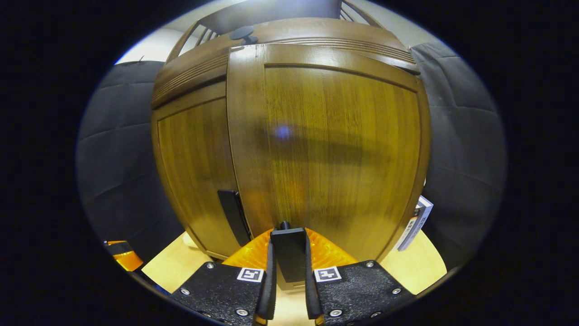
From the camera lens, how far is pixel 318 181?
130 millimetres

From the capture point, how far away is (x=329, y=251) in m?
0.09

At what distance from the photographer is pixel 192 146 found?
0.448ft

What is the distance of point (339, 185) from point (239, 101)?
0.407 ft

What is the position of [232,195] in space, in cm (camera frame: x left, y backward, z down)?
(6.3, -14.5, 3.5)

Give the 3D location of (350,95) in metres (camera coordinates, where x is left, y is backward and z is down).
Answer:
(-0.051, -0.101, -0.068)

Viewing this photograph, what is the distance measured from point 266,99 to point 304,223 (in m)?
0.14

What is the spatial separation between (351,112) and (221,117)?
0.12 metres

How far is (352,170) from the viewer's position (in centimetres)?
12.4

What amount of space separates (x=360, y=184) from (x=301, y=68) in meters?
0.13

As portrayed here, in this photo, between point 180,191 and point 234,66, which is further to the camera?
point 180,191

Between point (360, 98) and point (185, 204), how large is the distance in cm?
26.7

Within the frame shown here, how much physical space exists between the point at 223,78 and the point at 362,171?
171 mm

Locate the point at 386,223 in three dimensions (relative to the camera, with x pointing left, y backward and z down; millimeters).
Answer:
(-125, -144, 84)

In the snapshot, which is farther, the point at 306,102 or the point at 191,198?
the point at 191,198

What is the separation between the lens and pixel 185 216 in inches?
7.23

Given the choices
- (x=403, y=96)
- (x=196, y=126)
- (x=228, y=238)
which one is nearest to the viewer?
(x=403, y=96)

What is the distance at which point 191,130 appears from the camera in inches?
5.11

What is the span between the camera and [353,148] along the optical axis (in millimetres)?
117

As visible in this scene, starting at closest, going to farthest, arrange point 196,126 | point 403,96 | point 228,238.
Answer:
1. point 403,96
2. point 196,126
3. point 228,238

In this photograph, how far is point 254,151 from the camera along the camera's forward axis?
4.70 inches

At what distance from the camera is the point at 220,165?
0.14m

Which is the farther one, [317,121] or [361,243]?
[361,243]
